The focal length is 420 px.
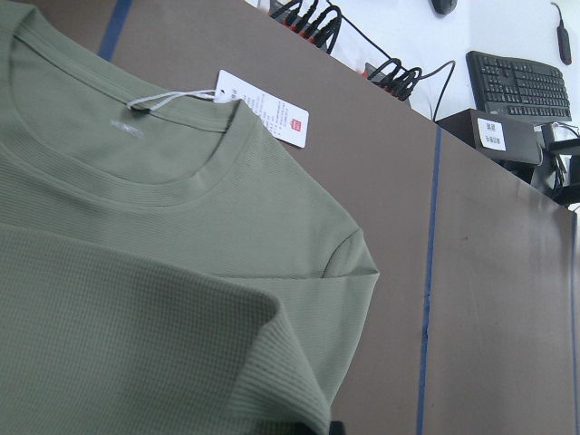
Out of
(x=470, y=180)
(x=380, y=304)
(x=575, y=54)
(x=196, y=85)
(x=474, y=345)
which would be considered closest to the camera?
(x=196, y=85)

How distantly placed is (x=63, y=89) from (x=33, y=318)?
18.2 centimetres

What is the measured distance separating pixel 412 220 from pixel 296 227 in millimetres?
176

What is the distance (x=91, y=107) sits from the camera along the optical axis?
0.302 meters

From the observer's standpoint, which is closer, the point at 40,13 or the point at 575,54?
the point at 40,13

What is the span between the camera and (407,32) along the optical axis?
729mm

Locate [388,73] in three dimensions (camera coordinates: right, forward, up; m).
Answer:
(0.141, 0.607, 0.211)

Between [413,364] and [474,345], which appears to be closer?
[413,364]

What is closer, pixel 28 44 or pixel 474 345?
pixel 28 44

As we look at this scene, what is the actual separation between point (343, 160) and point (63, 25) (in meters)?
0.273

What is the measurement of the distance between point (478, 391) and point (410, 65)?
515mm

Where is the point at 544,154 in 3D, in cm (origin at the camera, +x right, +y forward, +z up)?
(53.4, 88.4, 13.8)

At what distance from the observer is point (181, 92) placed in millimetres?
345

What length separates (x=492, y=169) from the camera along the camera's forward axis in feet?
2.069

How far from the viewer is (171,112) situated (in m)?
0.338

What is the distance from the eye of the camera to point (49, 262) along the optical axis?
0.182 meters

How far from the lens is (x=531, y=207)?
0.689 metres

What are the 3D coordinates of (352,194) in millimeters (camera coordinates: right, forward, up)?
(65, 447, 27)

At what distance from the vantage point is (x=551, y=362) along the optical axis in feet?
2.145

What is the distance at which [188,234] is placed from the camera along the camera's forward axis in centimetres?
33.0

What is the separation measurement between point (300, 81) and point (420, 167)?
7.75 inches

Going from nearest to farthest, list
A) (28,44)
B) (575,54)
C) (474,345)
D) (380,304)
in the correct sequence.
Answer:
(28,44) < (380,304) < (474,345) < (575,54)

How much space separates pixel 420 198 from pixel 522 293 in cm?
25.9
